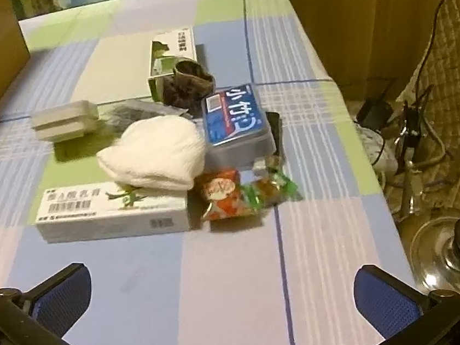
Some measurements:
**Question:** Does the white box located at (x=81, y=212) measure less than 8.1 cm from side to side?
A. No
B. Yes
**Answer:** B

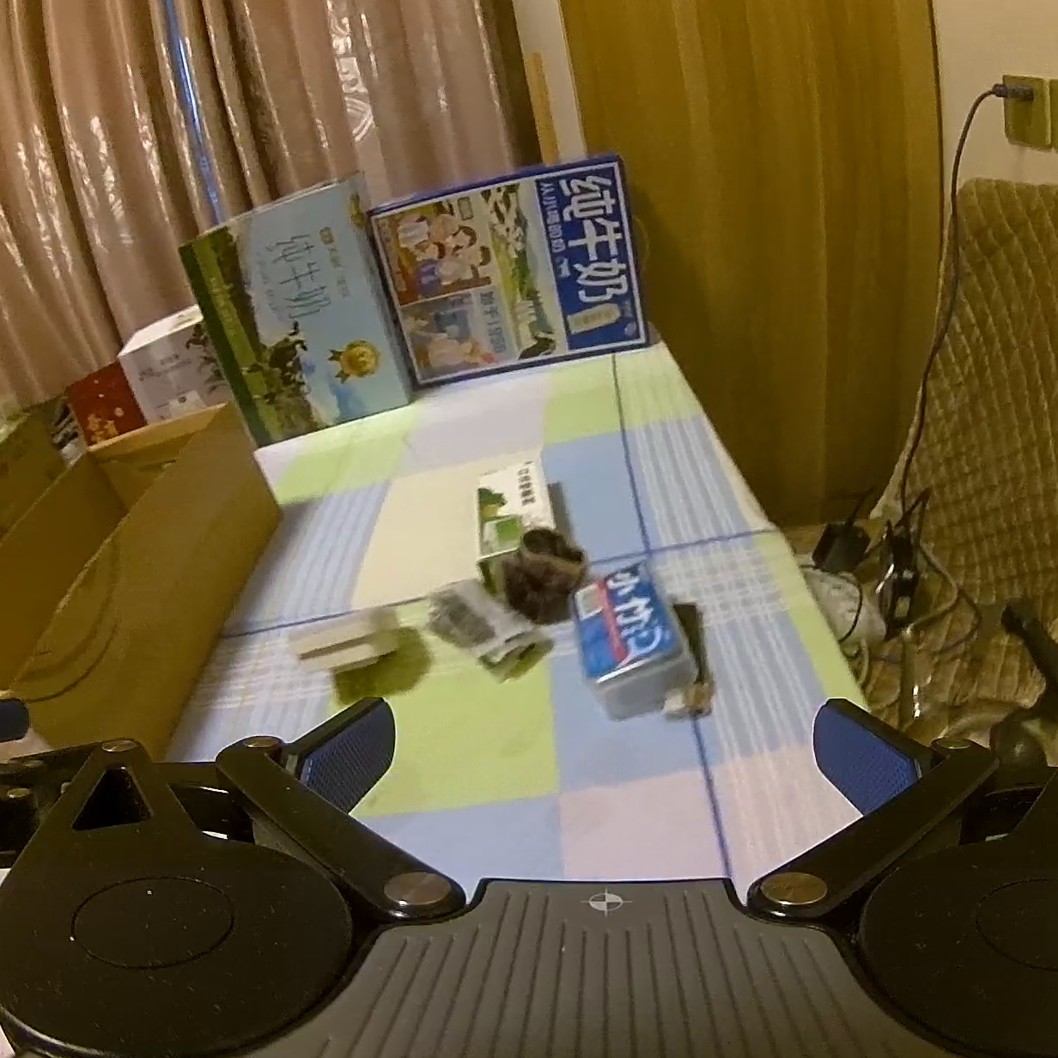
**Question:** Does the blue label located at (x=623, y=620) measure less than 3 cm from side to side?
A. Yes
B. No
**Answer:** B

